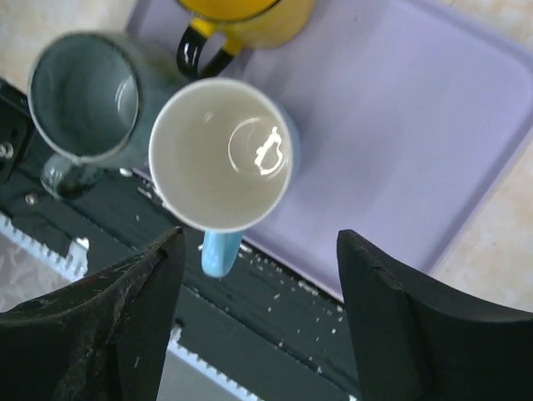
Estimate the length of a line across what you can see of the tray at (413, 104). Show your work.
Real size ≈ 22.9 cm
Edge pixels: (268, 253), (448, 8)
Apparent size = √((448 − 268)² + (253 − 8)²) = 304 px
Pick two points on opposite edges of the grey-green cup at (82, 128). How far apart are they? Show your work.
Real size ≈ 12.0 cm
Edge pixels: (50, 193), (129, 36)
Apparent size = √((129 − 50)² + (193 − 36)²) = 176 px
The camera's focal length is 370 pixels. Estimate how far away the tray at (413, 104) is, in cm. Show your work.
Depth = focal length × real size / apparent size = 370 × 22.9 / 304 = 27.9 cm
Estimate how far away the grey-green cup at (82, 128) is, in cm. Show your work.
Depth = focal length × real size / apparent size = 370 × 12.0 / 176 = 25.2 cm
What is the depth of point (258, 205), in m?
0.221
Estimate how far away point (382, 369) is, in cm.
9.6
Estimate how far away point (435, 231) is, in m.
0.281
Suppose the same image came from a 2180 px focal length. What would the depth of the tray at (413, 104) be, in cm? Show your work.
Depth = focal length × real size / apparent size = 2180 × 22.9 / 304 = 164.2 cm
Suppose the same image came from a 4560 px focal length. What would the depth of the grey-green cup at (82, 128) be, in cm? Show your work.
Depth = focal length × real size / apparent size = 4560 × 12.0 / 176 = 310.9 cm
